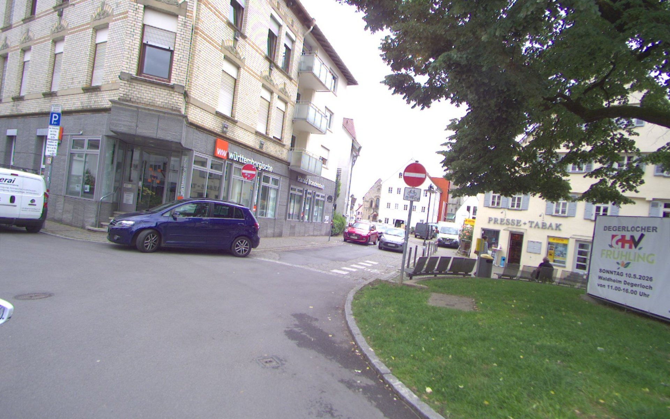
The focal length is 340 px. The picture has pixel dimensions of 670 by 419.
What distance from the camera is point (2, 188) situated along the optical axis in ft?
29.9

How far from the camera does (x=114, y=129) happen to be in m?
10.3

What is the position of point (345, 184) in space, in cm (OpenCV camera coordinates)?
(91, -314, 3295)

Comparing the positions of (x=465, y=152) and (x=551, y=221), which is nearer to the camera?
(x=465, y=152)

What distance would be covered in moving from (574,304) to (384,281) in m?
4.14

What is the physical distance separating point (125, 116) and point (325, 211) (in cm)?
1579

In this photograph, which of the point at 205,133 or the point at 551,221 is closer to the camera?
the point at 205,133

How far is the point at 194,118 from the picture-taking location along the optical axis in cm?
1227

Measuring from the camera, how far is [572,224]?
20.5 meters

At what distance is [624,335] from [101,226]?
1388cm

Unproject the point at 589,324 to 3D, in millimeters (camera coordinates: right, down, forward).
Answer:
(4059, 1629, 5526)

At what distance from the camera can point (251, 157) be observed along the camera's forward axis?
1555 centimetres

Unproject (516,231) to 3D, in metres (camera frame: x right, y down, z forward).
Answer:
(11.45, 0.76, 21.93)

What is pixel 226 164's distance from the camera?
13.8 m

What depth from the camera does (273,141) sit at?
56.6ft

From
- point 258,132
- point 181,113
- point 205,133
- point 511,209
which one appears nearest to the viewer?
point 181,113

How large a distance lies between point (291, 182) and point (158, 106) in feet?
31.4

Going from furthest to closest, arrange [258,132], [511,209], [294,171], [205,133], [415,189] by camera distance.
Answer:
[511,209]
[294,171]
[258,132]
[205,133]
[415,189]

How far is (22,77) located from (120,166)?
8.16 metres

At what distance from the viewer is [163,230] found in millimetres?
9186

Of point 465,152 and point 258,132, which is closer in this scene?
point 465,152

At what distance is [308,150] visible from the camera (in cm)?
2158

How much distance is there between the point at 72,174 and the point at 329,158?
610 inches
